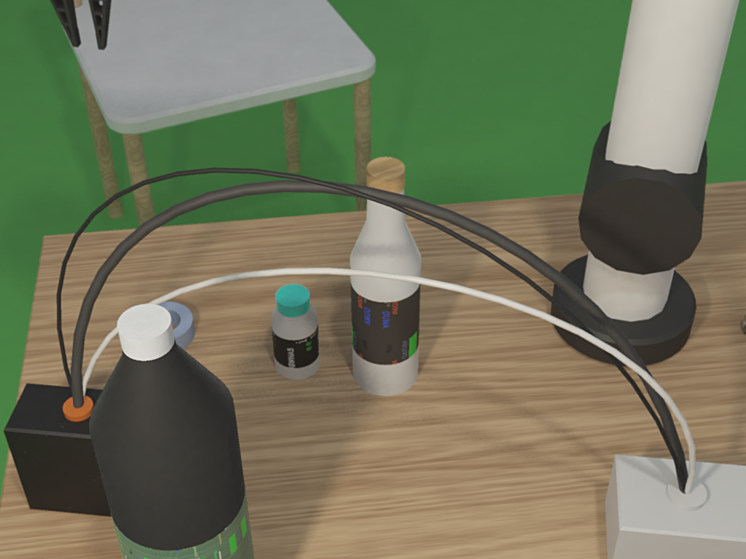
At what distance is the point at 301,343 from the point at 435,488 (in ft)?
0.580

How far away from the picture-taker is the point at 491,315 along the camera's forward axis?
108.2cm

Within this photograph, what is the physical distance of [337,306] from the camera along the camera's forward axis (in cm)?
109.4

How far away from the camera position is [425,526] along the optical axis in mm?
895

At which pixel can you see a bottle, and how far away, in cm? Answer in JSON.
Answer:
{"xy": [169, 449], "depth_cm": 64.2}

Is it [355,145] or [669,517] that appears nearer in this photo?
[669,517]

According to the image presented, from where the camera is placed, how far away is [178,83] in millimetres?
1724

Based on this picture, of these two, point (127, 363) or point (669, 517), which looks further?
point (669, 517)

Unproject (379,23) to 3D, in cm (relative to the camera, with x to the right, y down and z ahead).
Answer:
(1.8, -65.0, 281.2)

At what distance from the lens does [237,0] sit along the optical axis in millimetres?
1930

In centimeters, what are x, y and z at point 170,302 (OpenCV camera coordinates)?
(-19.5, 2.2, 107.1)

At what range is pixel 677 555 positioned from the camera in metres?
0.828

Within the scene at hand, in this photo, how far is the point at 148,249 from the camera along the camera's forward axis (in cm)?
116.1

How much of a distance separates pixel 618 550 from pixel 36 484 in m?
0.458

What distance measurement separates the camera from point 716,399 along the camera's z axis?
0.997 metres

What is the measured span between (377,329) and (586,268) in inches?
8.84

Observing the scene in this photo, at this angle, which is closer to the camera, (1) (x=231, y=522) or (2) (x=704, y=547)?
(1) (x=231, y=522)

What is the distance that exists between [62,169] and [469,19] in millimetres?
1111
